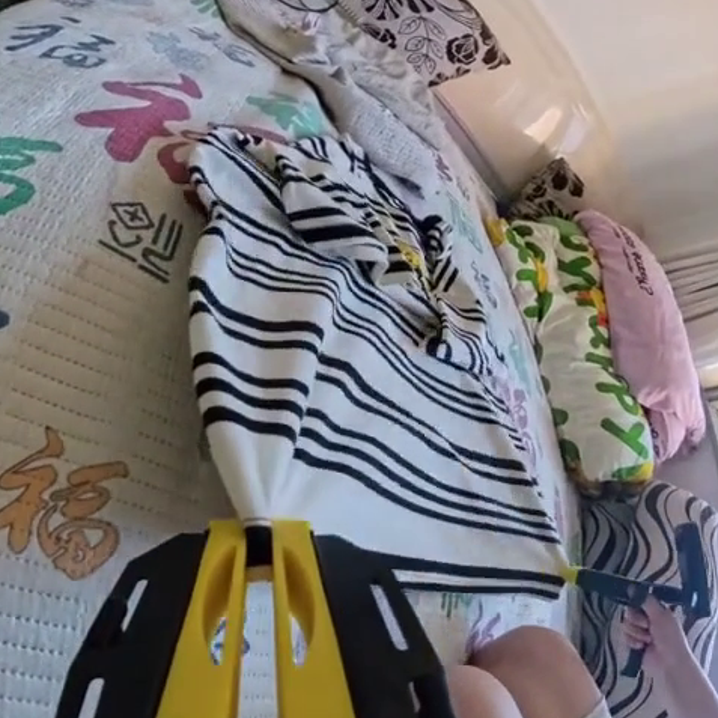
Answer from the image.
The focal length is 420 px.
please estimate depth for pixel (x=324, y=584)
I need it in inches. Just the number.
3.3
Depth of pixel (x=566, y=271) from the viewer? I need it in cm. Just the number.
138.7
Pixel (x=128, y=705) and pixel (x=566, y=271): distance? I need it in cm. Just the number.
157.4
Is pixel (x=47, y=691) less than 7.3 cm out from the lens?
No
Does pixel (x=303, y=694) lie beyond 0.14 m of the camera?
No
